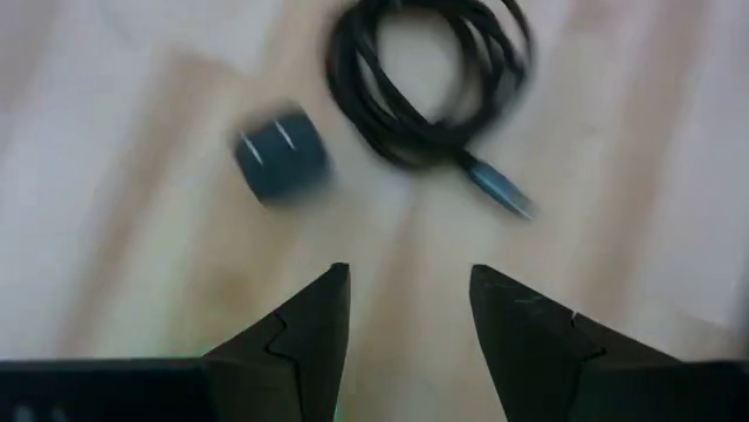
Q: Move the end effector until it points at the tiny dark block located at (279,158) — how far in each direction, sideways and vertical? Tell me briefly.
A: 4.7 cm to the left and 2.7 cm up should do it.
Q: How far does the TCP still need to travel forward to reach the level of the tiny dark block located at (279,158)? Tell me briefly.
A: Close to 4.1 cm.
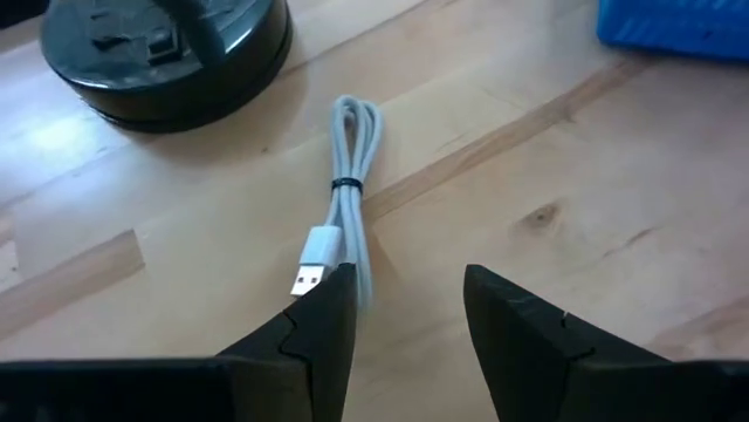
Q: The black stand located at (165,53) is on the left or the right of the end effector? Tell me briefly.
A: From what I can see, left.
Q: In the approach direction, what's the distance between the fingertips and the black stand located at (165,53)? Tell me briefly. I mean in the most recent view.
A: Something like 9.8 cm.
